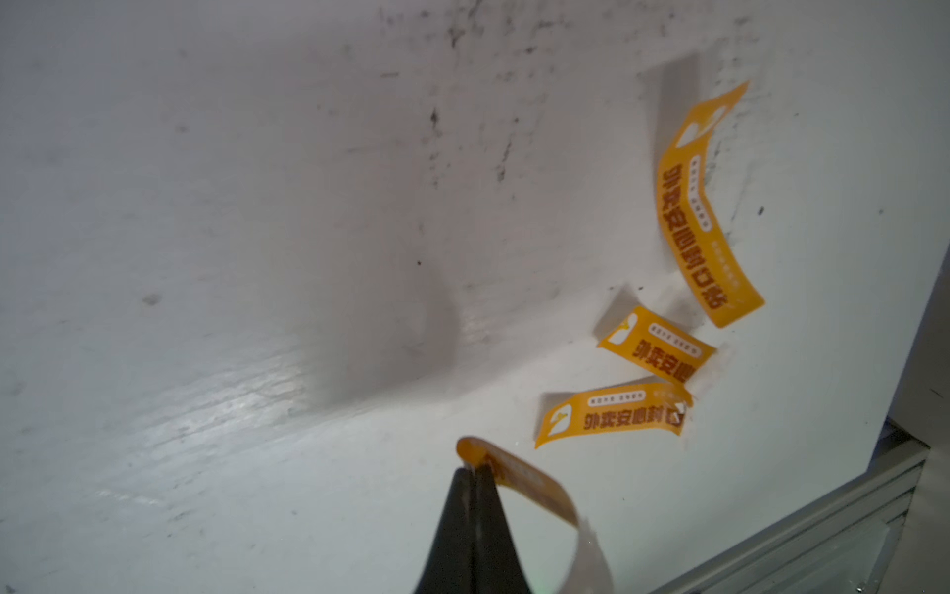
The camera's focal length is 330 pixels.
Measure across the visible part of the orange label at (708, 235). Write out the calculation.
True span ~ 6.6 cm
Opposite edges: (699, 103), (715, 324)
Span in pixels = sqrt((715 - 699)**2 + (324 - 103)**2) = 222 px
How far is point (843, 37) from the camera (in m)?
0.114
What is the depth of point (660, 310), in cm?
13.0
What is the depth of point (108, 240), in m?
0.076
